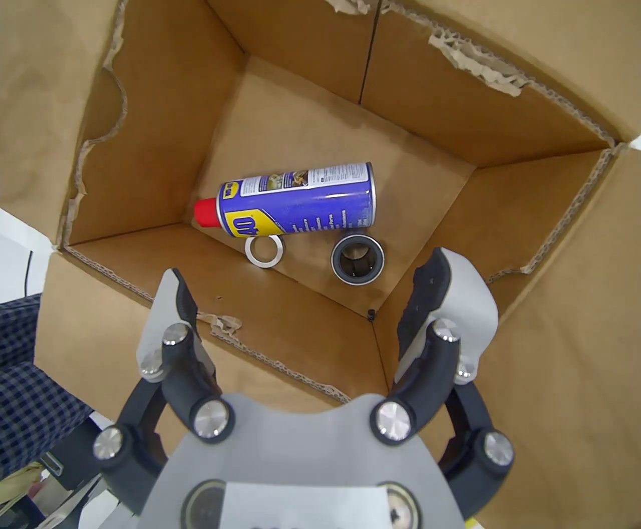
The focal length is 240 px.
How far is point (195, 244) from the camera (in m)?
0.28
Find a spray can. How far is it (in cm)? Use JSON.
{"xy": [300, 200], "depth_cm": 22.9}
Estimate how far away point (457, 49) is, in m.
0.12
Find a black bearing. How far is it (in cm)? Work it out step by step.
Pixel: (356, 261)
Edges: (335, 246), (380, 273)
Apparent size = √((380 − 335)² + (273 − 246)²) = 52 px
Physical size ≈ 5.1 cm
Distance = focal length × physical size ÷ apparent size = 240 × 5.1 ÷ 52 = 23.5 cm
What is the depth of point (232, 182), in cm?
24.9
